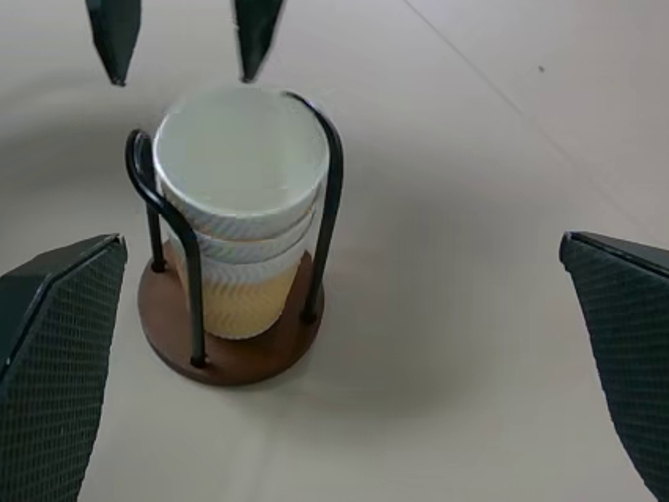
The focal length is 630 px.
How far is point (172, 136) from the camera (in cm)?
25.4
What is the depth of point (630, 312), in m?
0.085
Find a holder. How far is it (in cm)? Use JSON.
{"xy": [203, 358], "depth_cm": 31.3}
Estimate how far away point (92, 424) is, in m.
0.086
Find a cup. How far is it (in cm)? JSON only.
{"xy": [240, 150], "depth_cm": 26.1}
